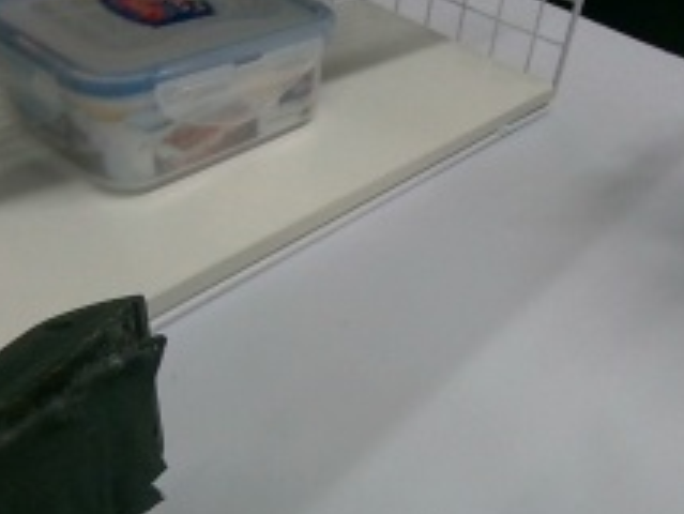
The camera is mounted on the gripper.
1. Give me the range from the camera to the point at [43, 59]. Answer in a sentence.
The point at [43, 59] lies at roughly 25.5 cm from the camera.
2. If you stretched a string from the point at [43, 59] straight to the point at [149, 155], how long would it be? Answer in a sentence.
The actual distance between the point at [43, 59] and the point at [149, 155] is close to 4.5 cm.
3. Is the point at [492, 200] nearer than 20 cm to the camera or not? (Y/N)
N
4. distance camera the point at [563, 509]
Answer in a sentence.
From the lens, the point at [563, 509] is about 20.1 cm away.
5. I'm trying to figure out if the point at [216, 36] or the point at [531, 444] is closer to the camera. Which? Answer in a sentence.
Comparing the point at [216, 36] with the point at [531, 444], the nearer to the camera is the point at [531, 444].
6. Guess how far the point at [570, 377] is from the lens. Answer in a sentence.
The point at [570, 377] sits 24.4 cm from the camera.
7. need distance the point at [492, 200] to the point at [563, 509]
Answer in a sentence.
Measured in 3D, the distance from the point at [492, 200] to the point at [563, 509] is 16.5 cm.
